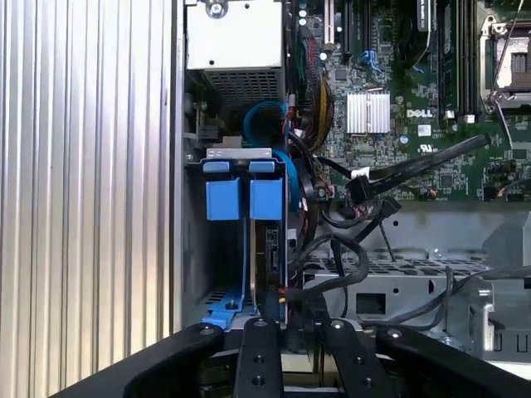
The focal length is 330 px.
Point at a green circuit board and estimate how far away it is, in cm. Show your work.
Position in the image: (461, 180)
Opposite edges: (330, 53), (489, 186)
Apparent size = sqrt((489 - 330)^2 + (186 - 53)^2) = 207 px
True size: about 21.8 cm
Distance from the camera = focal length * true size / apparent size = 330 * 21.8 / 207 = 34.8 cm
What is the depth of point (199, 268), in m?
0.264
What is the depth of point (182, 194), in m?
0.215
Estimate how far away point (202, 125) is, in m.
0.243
